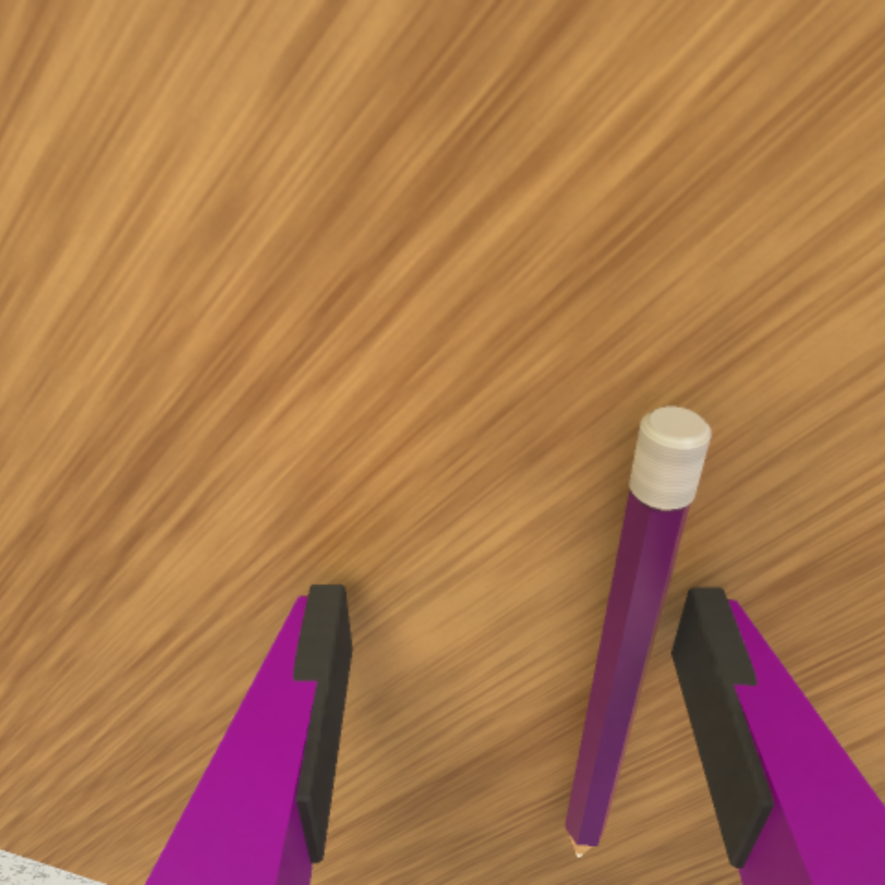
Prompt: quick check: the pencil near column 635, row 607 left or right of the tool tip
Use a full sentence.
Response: Measured against the claw, the pencil near column 635, row 607 lies right.

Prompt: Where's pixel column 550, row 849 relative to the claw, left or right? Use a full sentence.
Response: Pixel column 550, row 849 is positioned to the gripper's right.

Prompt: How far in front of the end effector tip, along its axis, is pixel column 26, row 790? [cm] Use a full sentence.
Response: Counting only the direction the gripper points, pixel column 26, row 790 is ahead of the jaw tips by 0.6 cm.

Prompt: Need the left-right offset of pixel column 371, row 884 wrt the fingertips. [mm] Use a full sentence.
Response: The TCP must translate sideways to align with pixel column 371, row 884, by 31 mm left.

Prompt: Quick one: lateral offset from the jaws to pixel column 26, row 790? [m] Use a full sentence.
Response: To line the gripper up with pixel column 26, row 790, it needs to move 0.107 m left.

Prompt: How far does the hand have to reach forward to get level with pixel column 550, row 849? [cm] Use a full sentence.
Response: In the pointing direction, the distance still to close between the jaws and pixel column 550, row 849 is 0.6 cm.

